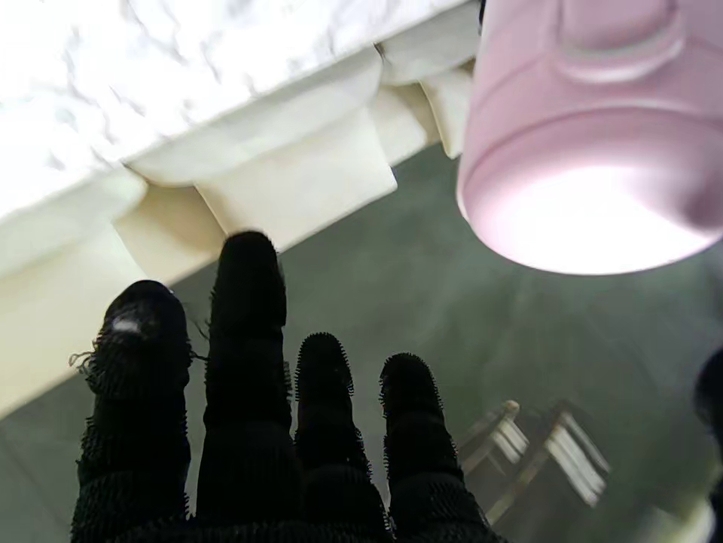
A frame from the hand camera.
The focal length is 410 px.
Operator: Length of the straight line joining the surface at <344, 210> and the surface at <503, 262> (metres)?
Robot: 0.349
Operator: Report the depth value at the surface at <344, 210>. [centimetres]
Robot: 69.2
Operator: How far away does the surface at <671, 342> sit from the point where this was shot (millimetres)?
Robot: 944
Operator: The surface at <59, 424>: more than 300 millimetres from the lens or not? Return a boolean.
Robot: True
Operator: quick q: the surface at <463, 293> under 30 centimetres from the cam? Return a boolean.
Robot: False
